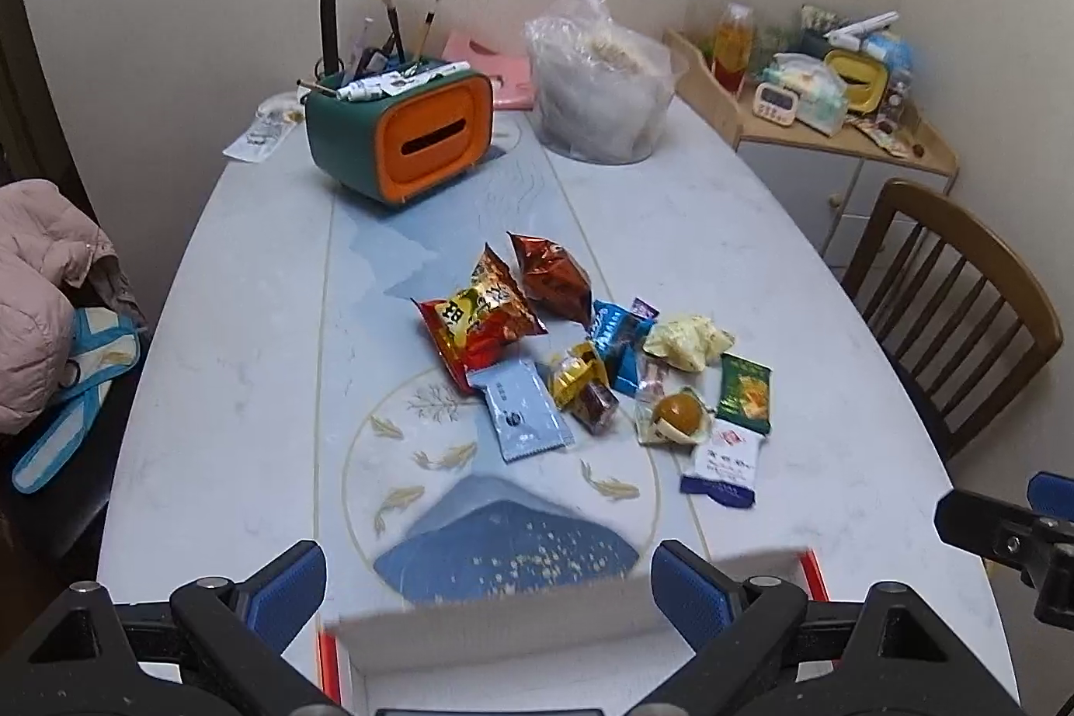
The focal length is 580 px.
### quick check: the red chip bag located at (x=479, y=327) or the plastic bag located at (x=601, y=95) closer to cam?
The red chip bag is closer.

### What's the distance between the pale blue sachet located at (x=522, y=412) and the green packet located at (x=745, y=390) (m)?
It comes to 0.208 meters.

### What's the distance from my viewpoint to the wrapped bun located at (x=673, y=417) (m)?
Approximately 0.460 meters.

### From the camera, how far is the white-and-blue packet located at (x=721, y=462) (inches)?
Depth: 17.7 inches.

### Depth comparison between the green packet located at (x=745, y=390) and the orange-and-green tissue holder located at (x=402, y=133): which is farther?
The orange-and-green tissue holder, I'd say.

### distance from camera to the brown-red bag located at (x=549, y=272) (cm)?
Estimated at 52.1 centimeters.

